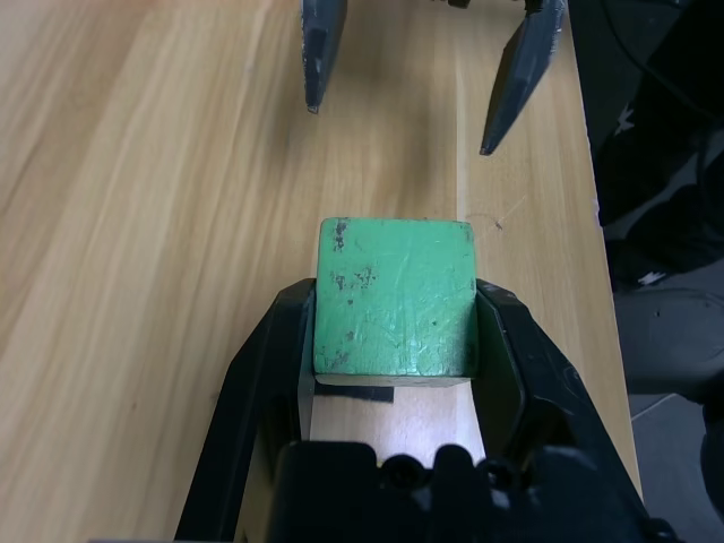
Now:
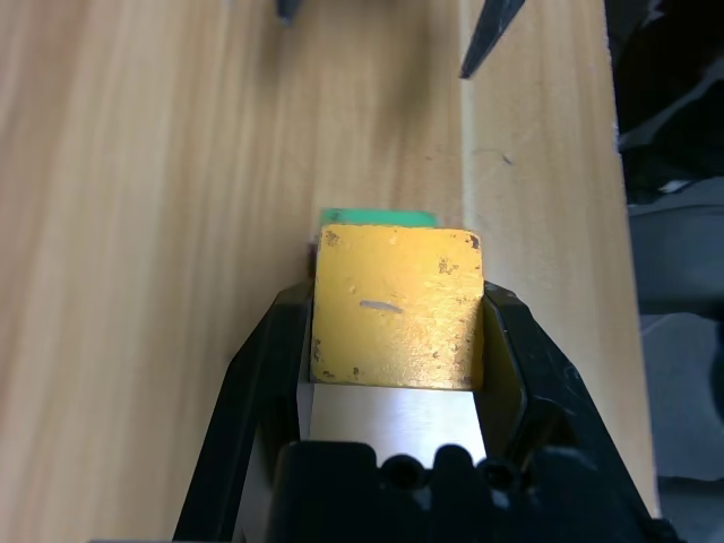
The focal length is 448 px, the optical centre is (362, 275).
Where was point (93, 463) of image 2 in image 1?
[55, 502]
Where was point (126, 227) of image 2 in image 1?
[129, 261]
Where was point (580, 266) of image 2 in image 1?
[569, 327]
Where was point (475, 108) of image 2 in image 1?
[469, 177]
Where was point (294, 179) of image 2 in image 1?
[297, 228]
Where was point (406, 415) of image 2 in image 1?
hidden
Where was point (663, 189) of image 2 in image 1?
[641, 280]
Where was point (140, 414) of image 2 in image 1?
[116, 450]
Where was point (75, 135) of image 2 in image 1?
[92, 173]
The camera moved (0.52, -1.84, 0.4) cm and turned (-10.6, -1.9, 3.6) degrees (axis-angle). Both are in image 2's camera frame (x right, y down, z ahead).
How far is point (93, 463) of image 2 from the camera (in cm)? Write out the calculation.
Match in image 1: (55, 502)
Lens distortion: small
Corrected for the turn = (55, 502) rotated by (10.6, 1.9, -3.6) degrees = (109, 419)
Parallax in y = 419 − 463 = -44 px
Pixels from centre = 419 − 275 = 144 px
Depth = (focal length × move down − pixels from centre × move ahead) ÷ parallax = (448 × (-1.84) − 144 × 0.4) ÷ (-44) = (-824.32 − 57.6) ÷ (-44) = -881.92 ÷ (-44) = 20.0 cm
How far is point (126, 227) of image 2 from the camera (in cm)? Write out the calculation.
Match in image 1: (129, 261)
Lens distortion: small
Corrected for the turn = (129, 261) rotated by (10.6, 1.9, -3.6) degrees = (140, 192)
Parallax in y = 192 − 227 = -35 px
Pixels from centre = 192 − 275 = -83 px
Depth = (focal length × move down − pixels from centre × move ahead) ÷ parallax = (448 × (-1.84) − (-83) × 0.4) ÷ (-35) = (-824.32 − (-33.2)) ÷ (-35) = -791.12 ÷ (-35) = 22.6 cm
